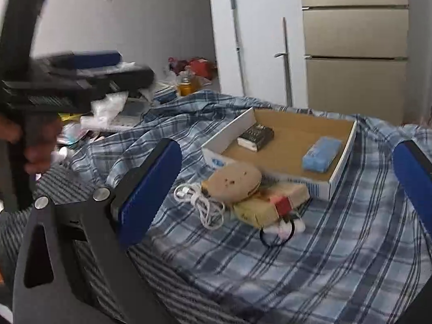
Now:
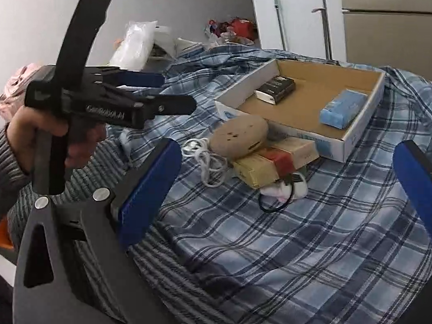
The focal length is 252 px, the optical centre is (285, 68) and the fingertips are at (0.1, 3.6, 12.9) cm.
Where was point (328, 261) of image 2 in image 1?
[335, 281]
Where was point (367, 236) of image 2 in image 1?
[362, 257]
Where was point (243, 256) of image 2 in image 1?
[261, 287]
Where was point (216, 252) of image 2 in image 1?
[234, 286]
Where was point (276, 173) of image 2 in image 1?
[277, 213]
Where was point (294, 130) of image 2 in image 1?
[283, 174]
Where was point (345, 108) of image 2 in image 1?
[326, 154]
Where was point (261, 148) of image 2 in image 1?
[257, 192]
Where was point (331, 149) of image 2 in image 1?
[319, 190]
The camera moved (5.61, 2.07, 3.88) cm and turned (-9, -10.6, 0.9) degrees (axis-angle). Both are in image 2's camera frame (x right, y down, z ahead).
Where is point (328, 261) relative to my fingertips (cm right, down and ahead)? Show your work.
In image 1: (335, 281)
Lens distortion: too large to triangulate
Depth: about 17.6 cm
Right of the camera: about 3.9 cm
Down from the camera: about 17.6 cm
Offset = (right, down, depth) - fingertips = (3.9, 17.6, 17.6) - (0.1, 3.6, 12.9) = (3.8, 14.0, 4.7) cm
Between the fingers? no
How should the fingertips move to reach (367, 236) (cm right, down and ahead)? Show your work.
In image 1: (362, 257)
Lens distortion: too large to triangulate
Depth: about 19.1 cm
Right of the camera: about 7.8 cm
Down from the camera: about 16.0 cm
Offset = (right, down, depth) - fingertips = (7.8, 16.0, 19.1) - (0.1, 3.6, 12.9) = (7.7, 12.4, 6.2) cm
Between the fingers? no
